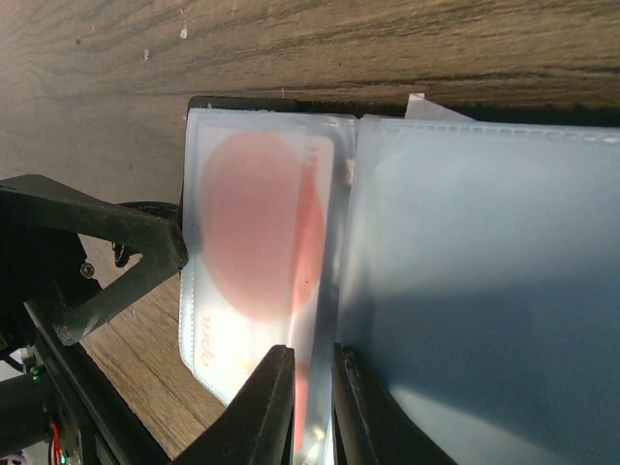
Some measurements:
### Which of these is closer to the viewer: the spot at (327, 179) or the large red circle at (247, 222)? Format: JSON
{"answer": "spot at (327, 179)"}

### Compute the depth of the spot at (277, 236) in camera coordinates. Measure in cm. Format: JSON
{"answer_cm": 9.8}

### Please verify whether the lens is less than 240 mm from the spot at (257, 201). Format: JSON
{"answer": true}

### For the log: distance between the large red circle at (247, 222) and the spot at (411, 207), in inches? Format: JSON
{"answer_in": 2.0}

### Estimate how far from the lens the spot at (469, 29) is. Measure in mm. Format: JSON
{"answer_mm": 70}

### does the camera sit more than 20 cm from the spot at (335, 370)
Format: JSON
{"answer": false}

